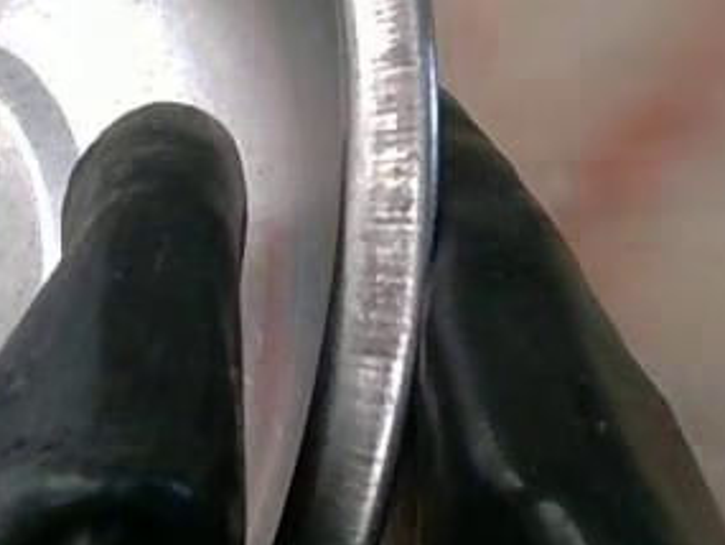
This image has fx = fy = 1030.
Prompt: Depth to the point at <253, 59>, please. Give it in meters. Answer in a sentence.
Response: The point at <253, 59> has a depth from the camera of 0.113 m.

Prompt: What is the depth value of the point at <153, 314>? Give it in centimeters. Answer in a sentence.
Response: The point at <153, 314> has a depth from the camera of 6.2 cm.

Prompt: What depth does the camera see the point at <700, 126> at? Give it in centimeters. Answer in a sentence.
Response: The camera sees the point at <700, 126> at a depth of 22.4 cm.

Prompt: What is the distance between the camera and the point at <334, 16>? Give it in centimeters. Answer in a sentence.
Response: Looking through the camera, the point at <334, 16> is about 7.9 cm away.

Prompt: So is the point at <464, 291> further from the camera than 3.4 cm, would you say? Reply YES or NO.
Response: YES.

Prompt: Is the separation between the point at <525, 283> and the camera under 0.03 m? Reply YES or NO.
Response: NO.

